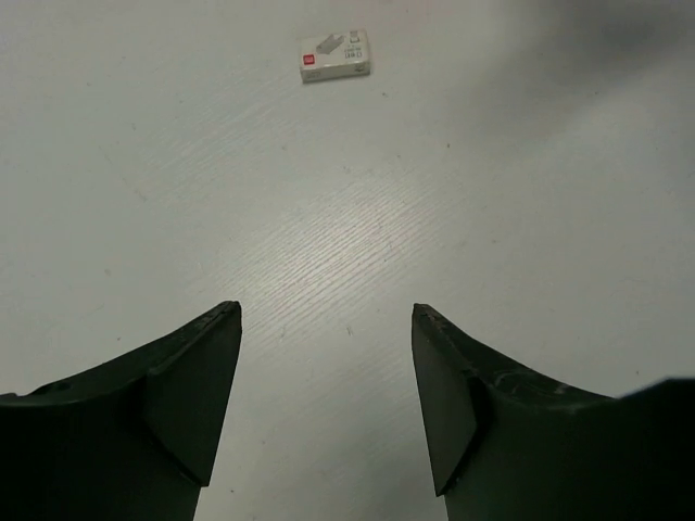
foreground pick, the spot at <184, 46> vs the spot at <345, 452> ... the spot at <345, 452>
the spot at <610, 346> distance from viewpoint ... 11.6 inches
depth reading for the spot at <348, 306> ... 12.3 inches
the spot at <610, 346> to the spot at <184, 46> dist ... 16.1 inches
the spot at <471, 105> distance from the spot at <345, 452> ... 10.9 inches
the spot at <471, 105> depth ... 13.1 inches
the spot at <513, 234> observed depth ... 12.3 inches
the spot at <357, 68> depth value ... 13.2 inches
